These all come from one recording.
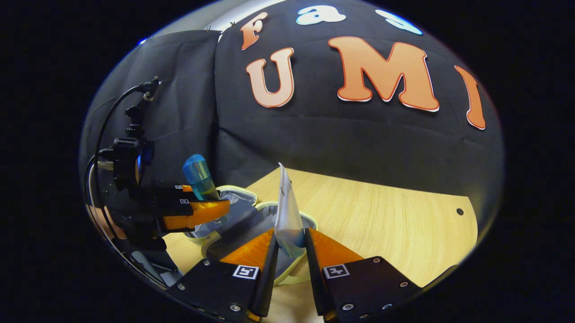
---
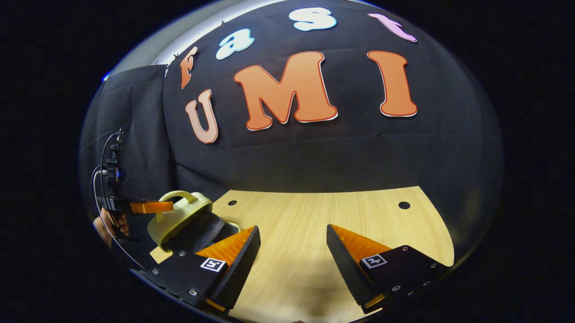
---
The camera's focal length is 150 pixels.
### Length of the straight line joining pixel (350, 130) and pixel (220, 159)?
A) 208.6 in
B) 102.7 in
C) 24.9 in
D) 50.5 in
C) 24.9 in

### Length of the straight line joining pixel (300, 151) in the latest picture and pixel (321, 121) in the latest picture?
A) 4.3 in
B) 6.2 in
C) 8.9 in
B) 6.2 in

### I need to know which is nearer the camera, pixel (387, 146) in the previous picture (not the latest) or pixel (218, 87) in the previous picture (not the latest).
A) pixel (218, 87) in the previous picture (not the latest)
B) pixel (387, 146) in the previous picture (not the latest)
B) pixel (387, 146) in the previous picture (not the latest)

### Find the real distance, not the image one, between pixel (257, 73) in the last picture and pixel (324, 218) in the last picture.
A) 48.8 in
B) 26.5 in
B) 26.5 in

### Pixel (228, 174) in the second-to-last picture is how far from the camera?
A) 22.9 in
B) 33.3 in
B) 33.3 in

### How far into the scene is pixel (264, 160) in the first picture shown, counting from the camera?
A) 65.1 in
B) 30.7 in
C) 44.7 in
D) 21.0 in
B) 30.7 in

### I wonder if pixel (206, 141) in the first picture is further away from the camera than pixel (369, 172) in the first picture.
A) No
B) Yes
B) Yes

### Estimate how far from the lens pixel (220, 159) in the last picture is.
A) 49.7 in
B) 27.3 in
B) 27.3 in

